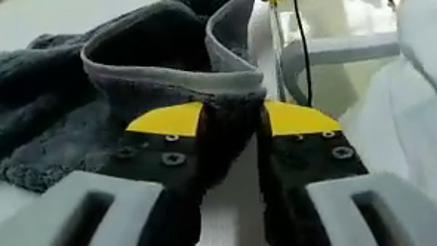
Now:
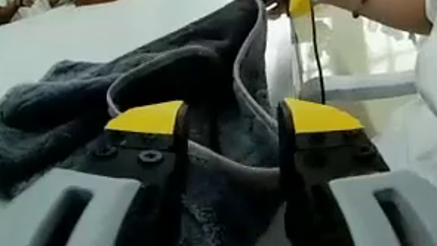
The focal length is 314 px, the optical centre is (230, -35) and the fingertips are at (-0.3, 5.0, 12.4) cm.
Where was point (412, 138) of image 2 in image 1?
[396, 97]
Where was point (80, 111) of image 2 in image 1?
[59, 81]
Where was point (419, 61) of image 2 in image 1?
[401, 19]
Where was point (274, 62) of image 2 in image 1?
[253, 24]
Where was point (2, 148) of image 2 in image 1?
out of view
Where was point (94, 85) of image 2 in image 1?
[72, 52]
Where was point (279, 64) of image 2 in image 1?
[257, 24]
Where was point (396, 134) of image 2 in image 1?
[379, 96]
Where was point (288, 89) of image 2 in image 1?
[267, 50]
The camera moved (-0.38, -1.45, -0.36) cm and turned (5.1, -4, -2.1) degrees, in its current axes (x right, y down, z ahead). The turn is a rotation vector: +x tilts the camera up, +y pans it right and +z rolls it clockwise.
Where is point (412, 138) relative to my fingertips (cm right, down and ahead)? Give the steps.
Match in image 1: (396, 97)
Lens distortion: too large to triangulate
Estimated depth ≈ 22.6 cm
Right of the camera ≈ 17.2 cm
Down from the camera ≈ 16.4 cm
From the fingertips = (right, down, depth) - fingertips = (17.2, 16.4, 22.6) - (-0.3, 5.0, 12.4) = (17.5, 11.4, 10.2) cm
Between the fingers? no
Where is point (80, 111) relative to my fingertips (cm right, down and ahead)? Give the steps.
Match in image 1: (59, 81)
Lens distortion: too large to triangulate
Estimated depth ≈ 21.2 cm
Right of the camera ≈ -12.1 cm
Down from the camera ≈ 11.8 cm
From the fingertips = (right, down, depth) - fingertips = (-12.1, 11.8, 21.2) - (-0.3, 5.0, 12.4) = (-11.8, 6.8, 8.8) cm
Between the fingers? no
